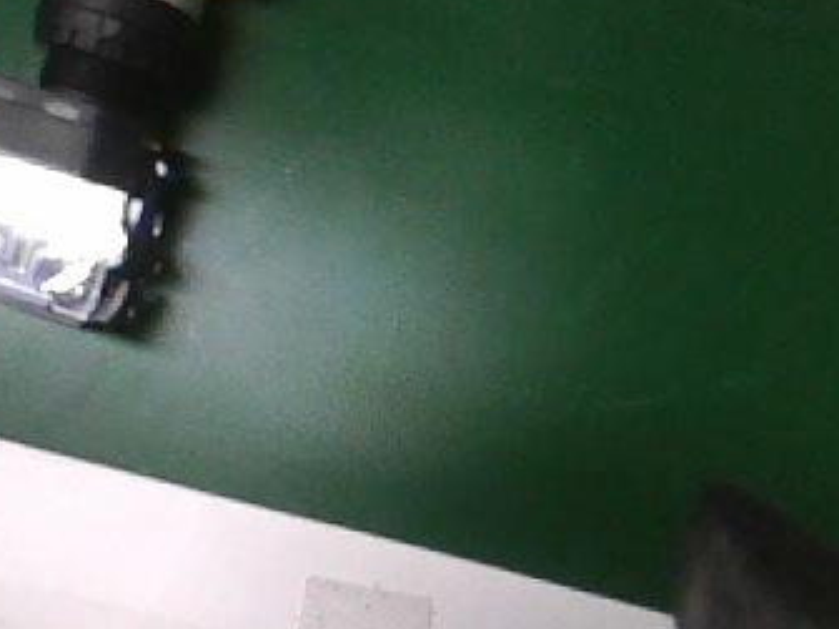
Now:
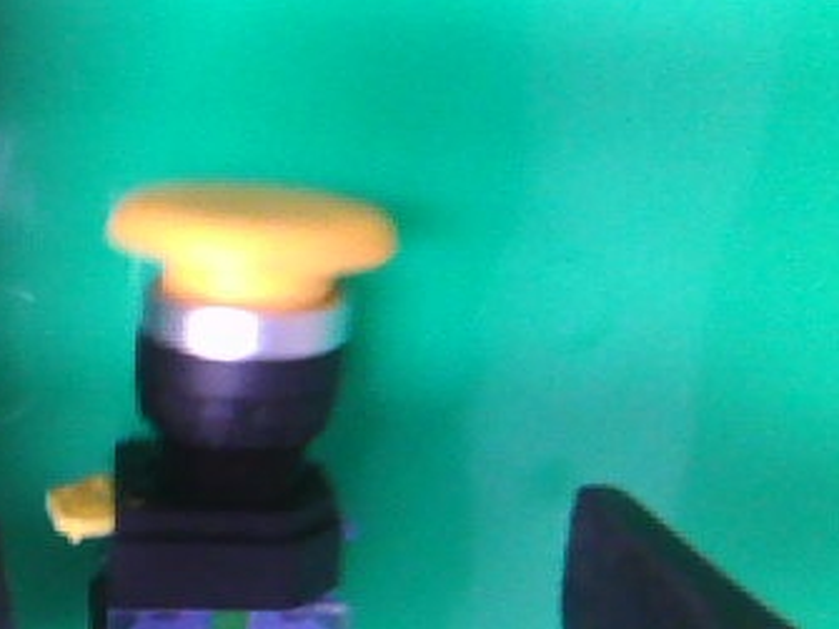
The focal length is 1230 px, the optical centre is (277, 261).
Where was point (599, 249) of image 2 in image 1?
out of view
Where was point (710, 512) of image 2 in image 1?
out of view
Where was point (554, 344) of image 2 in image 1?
out of view
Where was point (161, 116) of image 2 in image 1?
out of view
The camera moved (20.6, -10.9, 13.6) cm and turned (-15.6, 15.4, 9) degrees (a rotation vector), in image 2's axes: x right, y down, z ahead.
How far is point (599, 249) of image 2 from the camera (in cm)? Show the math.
Match in image 1: out of view, so can't triangulate
Depth by eye ~ 20.2 cm
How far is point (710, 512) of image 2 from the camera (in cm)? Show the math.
Match in image 1: out of view, so can't triangulate
Depth by eye ~ 21.2 cm
